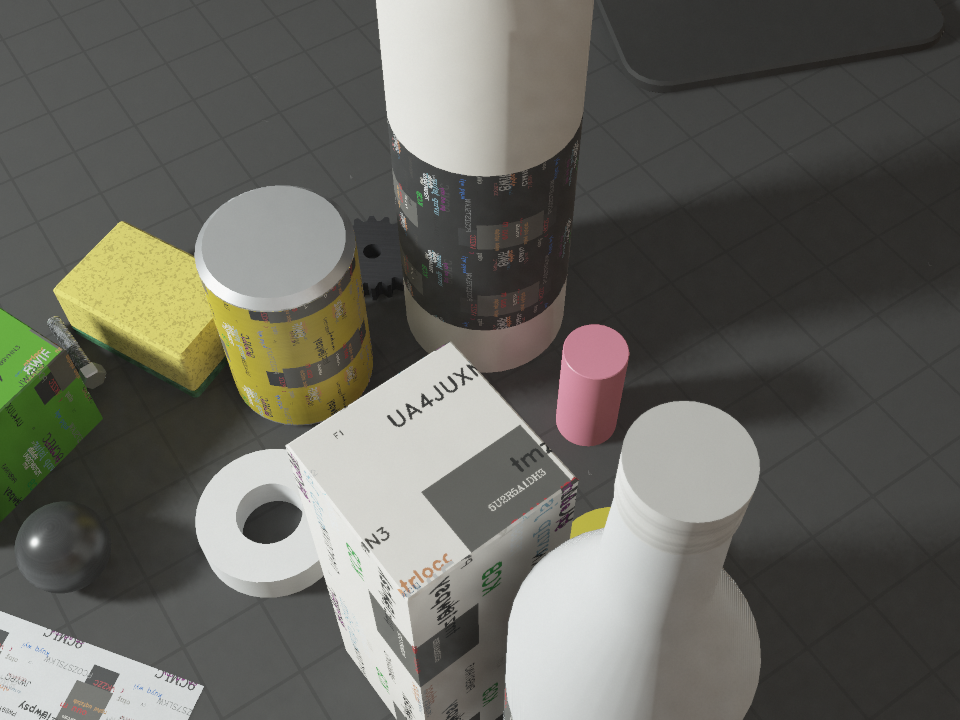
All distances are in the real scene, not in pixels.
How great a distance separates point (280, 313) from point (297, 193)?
0.214 ft

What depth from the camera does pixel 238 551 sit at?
545 mm

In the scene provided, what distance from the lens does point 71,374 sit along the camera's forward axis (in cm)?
56.5

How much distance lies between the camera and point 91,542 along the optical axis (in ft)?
1.74

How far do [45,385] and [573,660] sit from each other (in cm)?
33.9

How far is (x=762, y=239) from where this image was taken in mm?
671

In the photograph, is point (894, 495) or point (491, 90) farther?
point (894, 495)

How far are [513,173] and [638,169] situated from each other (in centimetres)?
22.7

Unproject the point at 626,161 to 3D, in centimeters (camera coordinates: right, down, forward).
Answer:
(8.9, -12.1, 70.5)

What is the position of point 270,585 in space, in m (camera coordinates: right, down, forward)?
(-0.098, 0.105, 0.540)

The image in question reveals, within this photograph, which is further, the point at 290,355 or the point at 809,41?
the point at 809,41

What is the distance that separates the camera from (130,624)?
545mm

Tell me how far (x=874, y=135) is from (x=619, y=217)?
0.574 feet

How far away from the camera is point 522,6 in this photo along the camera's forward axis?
1.392 ft

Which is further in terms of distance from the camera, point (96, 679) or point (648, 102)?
point (648, 102)

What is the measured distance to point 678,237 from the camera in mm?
672

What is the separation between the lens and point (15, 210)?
68.5cm
